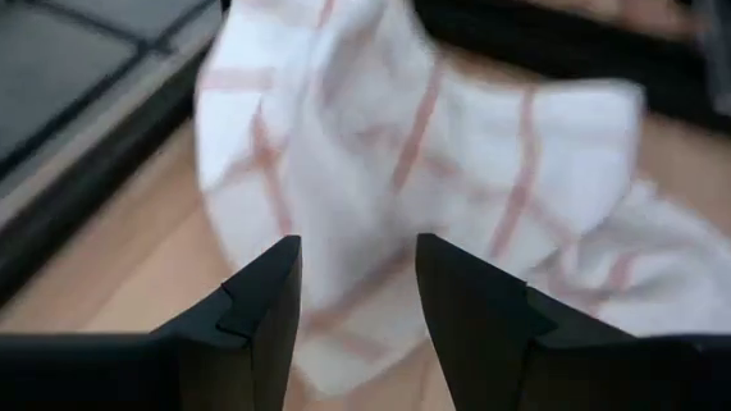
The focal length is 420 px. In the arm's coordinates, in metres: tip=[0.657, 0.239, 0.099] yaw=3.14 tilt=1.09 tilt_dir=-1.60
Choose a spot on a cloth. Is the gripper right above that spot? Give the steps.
Cloth: at (343, 167)
Spot straight below the gripper: (347, 337)
Offset right in the picture ≈ -0.004 m
Offset up in the picture ≈ 0.042 m
Picture right, in the arm's axes = (cos(yaw), sin(yaw)) = (cos(3.14), sin(3.14)) = (-1.000, 0.002)
Picture up, in the arm's axes = (-sin(yaw), cos(yaw)) = (-0.002, -1.000)
Move = offset right × picture right + offset up × picture up = -0.004 × (-1.000, 0.002) + 0.042 × (-0.002, -1.000) = (0.004, -0.042) m
New position = tip + move = (0.657, 0.239) + (0.004, -0.042) = (0.661, 0.197) m
Length of the move = √(0.004² + (-0.042)²) = 0.042 m
Lined up (within 0.02 m)? 0.042 ≥ 0.02, so no
